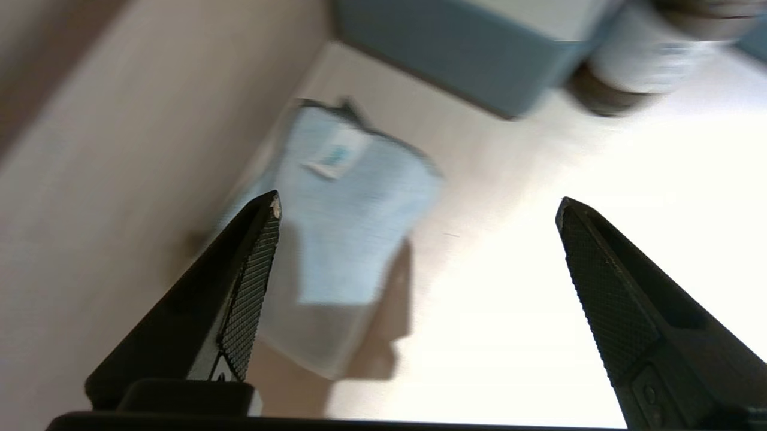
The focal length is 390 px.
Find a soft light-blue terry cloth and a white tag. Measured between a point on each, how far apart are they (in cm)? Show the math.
Soft light-blue terry cloth: pixel (355, 181), depth ≈ 24.0 cm
White tag: pixel (339, 154), depth ≈ 24.4 cm
Difference across the image ≈ 2.0 cm
Depth difference = 24.4 − 24.0 = 0.4 cm
Distance = √(difference across the image² + depth difference²) = √(2.0² + 0.4²) = 2.0 cm
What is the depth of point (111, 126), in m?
0.15
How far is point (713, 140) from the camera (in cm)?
29.6
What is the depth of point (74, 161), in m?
0.15
